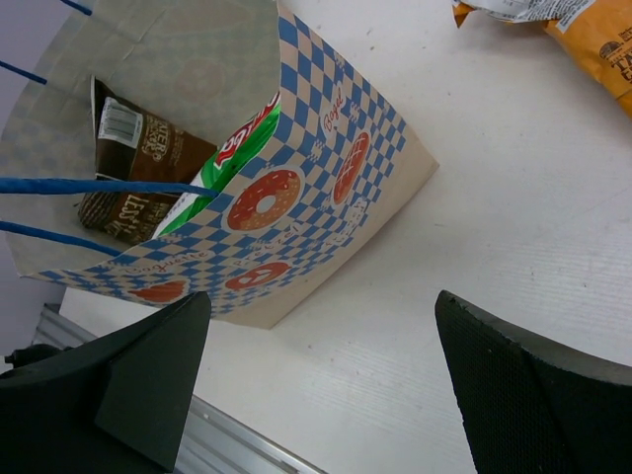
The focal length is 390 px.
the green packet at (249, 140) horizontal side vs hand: left
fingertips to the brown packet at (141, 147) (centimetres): 28.0
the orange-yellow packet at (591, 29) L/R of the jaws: right
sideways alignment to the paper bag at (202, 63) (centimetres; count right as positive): -11.1
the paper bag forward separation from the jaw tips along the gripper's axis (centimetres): 27.5
